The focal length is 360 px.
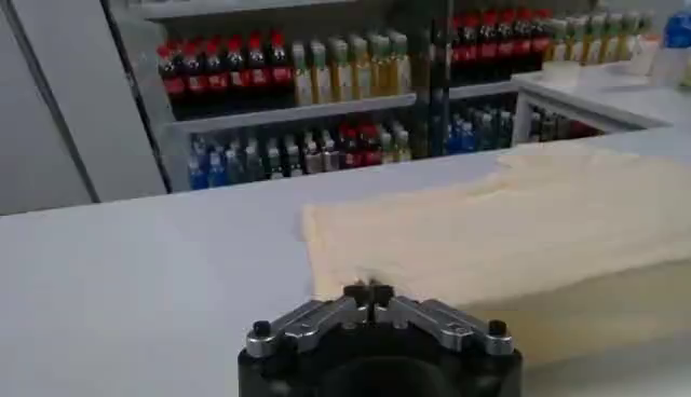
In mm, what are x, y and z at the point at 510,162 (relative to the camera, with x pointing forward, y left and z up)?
(571, -263, 66)

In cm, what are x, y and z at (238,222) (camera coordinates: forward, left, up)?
(47.0, 14.3, -2.6)

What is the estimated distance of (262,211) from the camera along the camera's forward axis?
48.8 cm

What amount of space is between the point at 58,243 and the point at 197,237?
18.5 centimetres

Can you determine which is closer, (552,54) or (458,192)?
(458,192)

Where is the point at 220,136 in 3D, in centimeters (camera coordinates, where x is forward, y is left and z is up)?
(145.0, 51.2, 27.2)

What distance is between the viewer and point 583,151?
58.5 centimetres

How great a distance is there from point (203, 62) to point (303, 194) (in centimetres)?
88.0

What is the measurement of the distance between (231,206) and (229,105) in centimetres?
84.4

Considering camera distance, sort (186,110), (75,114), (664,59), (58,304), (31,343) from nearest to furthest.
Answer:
(31,343) < (58,304) < (664,59) < (186,110) < (75,114)

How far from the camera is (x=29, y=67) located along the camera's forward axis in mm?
1568

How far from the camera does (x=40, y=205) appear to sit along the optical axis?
6.051ft

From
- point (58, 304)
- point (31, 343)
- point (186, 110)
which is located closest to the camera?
point (31, 343)

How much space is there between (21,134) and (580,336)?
2.272m

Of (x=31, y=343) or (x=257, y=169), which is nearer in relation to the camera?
(x=31, y=343)

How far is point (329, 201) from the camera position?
50.3 centimetres

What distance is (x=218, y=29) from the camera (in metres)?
1.356

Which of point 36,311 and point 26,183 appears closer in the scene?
point 36,311

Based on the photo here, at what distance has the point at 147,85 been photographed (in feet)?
3.647

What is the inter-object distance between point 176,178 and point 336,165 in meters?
0.577

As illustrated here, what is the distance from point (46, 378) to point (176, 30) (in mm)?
1396

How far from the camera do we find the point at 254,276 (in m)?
0.372

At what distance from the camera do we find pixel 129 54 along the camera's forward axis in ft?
3.385
